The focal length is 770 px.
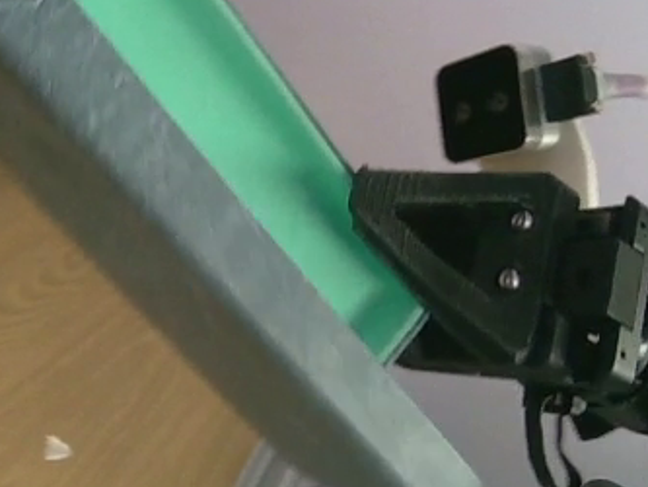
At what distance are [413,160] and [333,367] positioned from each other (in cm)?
53.5

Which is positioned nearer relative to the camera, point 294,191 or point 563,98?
point 294,191

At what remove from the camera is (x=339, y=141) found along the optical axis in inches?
27.02

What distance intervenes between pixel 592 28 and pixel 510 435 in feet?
1.190

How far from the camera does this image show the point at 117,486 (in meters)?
0.406

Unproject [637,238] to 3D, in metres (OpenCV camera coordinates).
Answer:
(0.101, -0.001, 0.268)

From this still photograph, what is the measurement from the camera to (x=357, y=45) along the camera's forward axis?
0.661 meters

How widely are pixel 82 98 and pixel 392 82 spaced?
0.554 meters

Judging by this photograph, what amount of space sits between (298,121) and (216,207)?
94 mm

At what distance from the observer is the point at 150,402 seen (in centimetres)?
45.8

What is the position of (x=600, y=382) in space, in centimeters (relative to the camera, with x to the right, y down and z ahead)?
(8.7, 4.5, 25.9)

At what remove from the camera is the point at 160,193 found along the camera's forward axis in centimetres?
13.8

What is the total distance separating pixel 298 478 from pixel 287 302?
19.29 inches

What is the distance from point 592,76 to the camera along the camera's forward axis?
303 mm

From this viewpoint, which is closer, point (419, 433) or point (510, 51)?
point (419, 433)

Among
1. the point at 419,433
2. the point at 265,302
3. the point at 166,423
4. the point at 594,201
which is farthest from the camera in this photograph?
the point at 166,423

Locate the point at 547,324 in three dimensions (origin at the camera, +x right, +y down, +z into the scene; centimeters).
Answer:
(7.1, 2.6, 26.1)

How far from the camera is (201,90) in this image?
0.222 meters

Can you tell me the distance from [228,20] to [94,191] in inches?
3.58

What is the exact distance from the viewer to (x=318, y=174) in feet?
0.792

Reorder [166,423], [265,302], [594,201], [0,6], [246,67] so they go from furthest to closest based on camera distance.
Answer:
[166,423] → [594,201] → [246,67] → [265,302] → [0,6]

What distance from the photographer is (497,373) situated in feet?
0.899

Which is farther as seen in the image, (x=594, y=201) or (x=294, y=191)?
(x=594, y=201)
